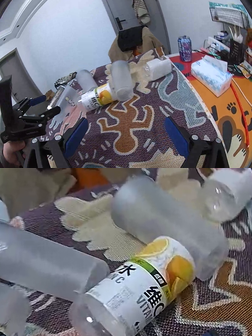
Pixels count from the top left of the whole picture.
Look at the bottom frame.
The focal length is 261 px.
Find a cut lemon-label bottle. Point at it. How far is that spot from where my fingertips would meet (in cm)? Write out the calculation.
Where the fingertips would meet: pixel (103, 330), depth ~ 13.1 cm
Cut lemon-label bottle: pixel (137, 292), depth ~ 22.9 cm
Forward = object depth - fingertip depth = 22.9 - 13.1 = 9.8 cm
Right of the fingertips ~ 3.0 cm
Down from the fingertips ~ -0.9 cm
Total distance = sqrt(forward**2 + right**2 + down**2) = sqrt(9.8**2 + 3.0**2 + (-0.9)**2) = 10.3 cm
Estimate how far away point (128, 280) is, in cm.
23.6
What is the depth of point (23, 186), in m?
0.891
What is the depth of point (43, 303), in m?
0.324
